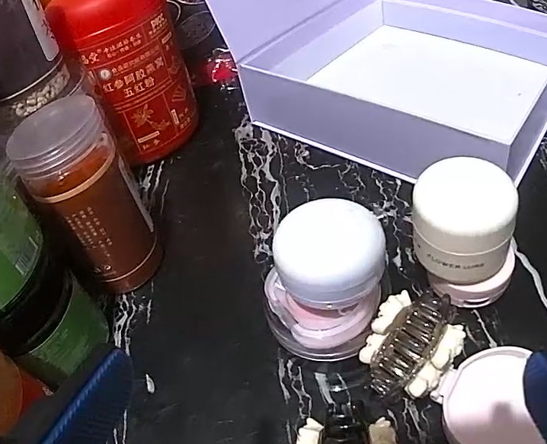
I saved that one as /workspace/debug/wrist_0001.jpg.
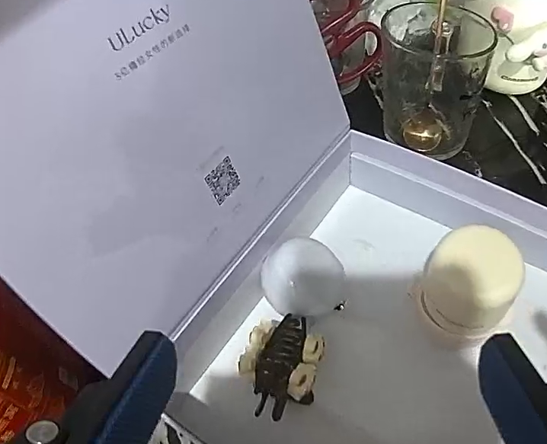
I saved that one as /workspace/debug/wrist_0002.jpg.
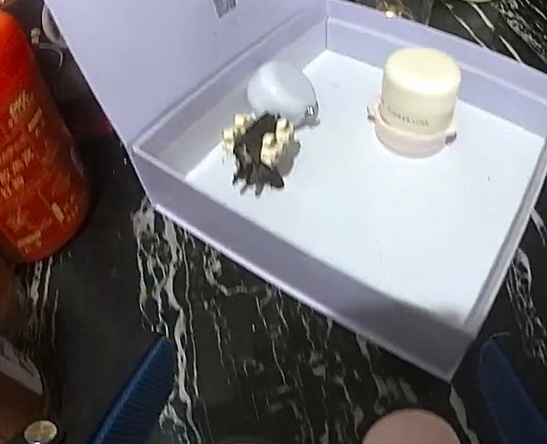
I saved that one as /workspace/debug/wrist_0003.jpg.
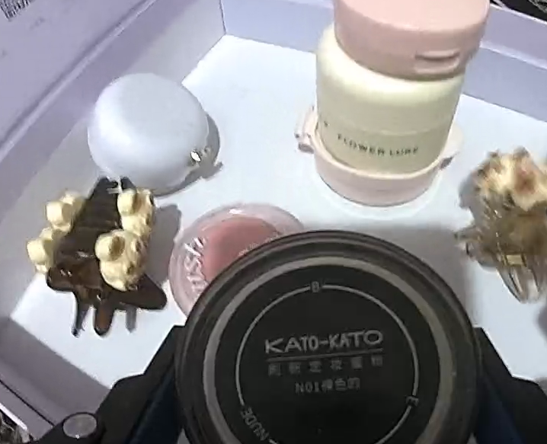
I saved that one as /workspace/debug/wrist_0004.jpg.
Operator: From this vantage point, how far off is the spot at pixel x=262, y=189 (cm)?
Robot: roughly 20.2 cm
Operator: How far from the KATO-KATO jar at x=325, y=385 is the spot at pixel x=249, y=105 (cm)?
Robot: roughly 16.8 cm
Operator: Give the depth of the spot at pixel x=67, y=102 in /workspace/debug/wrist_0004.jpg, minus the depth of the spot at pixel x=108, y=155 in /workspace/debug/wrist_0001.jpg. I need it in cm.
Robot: -7.5 cm
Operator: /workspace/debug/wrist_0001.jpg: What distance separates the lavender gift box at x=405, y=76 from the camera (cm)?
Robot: roughly 41.0 cm
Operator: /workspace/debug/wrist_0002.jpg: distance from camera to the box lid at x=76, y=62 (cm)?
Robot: roughly 17.1 cm
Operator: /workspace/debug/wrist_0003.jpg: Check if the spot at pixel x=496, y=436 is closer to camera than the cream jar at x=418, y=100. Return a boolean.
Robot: true
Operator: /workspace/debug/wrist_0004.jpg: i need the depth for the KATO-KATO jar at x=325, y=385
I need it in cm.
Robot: roughly 9.1 cm
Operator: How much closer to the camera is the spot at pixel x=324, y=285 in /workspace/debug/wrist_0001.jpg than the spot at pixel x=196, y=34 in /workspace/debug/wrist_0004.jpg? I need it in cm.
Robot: 4.8 cm
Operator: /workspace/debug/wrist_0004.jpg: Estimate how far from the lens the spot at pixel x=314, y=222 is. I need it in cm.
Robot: roughly 19.0 cm
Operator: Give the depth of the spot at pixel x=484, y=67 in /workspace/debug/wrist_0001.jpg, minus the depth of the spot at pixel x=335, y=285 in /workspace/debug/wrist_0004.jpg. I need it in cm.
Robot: 30.2 cm
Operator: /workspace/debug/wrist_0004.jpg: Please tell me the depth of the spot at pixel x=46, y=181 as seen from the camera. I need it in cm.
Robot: roughly 17.8 cm
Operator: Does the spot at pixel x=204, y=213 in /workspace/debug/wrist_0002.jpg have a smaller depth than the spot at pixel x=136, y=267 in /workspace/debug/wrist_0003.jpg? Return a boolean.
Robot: true
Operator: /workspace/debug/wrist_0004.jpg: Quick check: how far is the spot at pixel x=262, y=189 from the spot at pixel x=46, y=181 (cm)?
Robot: roughly 9.3 cm
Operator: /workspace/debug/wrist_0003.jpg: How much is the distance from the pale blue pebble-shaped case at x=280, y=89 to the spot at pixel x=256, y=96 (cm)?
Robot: roughly 1.8 cm
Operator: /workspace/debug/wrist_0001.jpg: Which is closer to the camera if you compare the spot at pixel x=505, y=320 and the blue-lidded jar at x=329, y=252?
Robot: the blue-lidded jar at x=329, y=252
